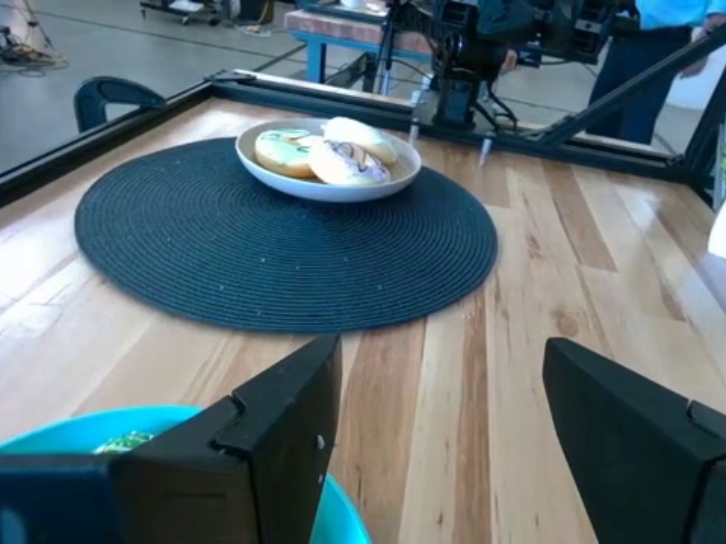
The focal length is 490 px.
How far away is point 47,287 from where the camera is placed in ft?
1.166

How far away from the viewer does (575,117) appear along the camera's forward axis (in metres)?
0.685

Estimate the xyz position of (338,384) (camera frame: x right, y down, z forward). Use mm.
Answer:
(-5, 23, 99)

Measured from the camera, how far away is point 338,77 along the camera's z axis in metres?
2.048

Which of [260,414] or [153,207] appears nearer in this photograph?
[260,414]

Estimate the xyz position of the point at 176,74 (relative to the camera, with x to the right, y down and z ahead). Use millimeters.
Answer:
(-1418, -1511, 3888)

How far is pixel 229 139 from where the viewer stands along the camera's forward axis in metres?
0.615

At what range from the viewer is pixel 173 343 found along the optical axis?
1.051 feet

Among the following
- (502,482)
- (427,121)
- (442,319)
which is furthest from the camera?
(427,121)

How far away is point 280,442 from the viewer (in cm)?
6.6

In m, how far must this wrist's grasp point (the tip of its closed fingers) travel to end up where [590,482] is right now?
0.036

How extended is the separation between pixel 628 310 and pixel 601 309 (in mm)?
26

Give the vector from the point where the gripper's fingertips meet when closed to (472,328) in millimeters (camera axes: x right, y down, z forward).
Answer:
(62, 23, 255)

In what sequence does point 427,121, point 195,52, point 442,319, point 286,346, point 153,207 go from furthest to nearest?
point 195,52
point 427,121
point 153,207
point 442,319
point 286,346

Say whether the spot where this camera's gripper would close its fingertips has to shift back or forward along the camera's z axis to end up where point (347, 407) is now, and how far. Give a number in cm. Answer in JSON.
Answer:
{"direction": "forward", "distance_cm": 18.2}

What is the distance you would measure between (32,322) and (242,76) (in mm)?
601

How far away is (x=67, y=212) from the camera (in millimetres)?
441

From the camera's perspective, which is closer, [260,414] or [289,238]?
[260,414]

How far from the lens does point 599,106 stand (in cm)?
66.5

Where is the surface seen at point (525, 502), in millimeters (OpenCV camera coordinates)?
(85, 120, 246)

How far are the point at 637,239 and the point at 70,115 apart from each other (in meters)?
3.301

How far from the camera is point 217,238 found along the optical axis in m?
0.426

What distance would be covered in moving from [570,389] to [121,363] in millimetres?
281

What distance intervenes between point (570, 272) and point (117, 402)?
375mm

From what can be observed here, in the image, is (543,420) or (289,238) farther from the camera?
(289,238)

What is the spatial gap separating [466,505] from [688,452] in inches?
8.16

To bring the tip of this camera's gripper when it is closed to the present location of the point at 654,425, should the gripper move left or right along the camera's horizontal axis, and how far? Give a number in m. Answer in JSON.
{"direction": "right", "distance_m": 0.021}
